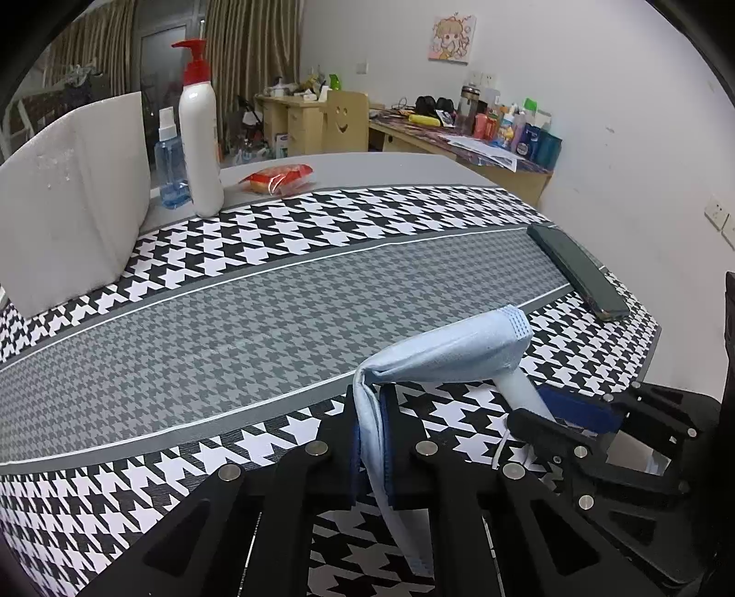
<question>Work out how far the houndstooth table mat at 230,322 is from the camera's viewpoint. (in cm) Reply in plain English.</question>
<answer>The camera is 16.6 cm from the houndstooth table mat at 230,322.</answer>
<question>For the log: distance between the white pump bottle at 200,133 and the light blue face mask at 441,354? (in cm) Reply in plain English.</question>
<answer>roughly 27.3 cm</answer>
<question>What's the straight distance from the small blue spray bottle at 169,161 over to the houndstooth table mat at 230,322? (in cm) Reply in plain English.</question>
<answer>Roughly 24.5 cm in a straight line.</answer>
